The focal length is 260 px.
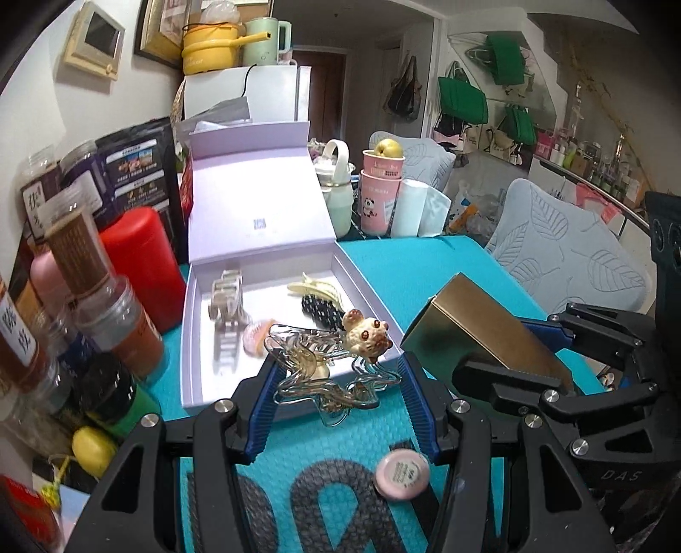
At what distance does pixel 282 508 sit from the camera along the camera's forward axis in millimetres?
160

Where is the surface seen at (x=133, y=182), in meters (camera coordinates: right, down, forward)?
(-0.299, -0.154, 0.270)

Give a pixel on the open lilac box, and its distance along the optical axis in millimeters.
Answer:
(204, 383), 248 millimeters

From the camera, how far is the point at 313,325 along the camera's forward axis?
0.331 meters

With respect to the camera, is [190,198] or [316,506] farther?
[190,198]

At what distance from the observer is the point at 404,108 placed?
5.893 feet

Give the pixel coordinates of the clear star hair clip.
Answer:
[328, 374]

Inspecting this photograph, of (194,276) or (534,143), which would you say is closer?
(194,276)

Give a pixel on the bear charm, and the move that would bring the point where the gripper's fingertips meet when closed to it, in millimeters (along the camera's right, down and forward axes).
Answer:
[366,334], offset (11, -16, -29)

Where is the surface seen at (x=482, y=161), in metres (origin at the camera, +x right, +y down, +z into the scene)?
(1.328, -1.168, 1.946)

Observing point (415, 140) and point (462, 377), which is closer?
point (462, 377)

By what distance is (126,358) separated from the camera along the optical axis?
0.197 m

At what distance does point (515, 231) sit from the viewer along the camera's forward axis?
525 mm

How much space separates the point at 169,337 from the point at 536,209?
2.511 ft

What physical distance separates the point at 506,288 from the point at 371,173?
34.3 cm

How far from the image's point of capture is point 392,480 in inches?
6.75

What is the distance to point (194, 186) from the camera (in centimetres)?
36.5

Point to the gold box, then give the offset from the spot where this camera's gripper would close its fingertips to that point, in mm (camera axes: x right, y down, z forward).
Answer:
[477, 336], offset (61, -13, -28)

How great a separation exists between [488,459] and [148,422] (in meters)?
0.101

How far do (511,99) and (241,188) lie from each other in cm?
258.4

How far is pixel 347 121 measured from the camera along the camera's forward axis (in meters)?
3.191
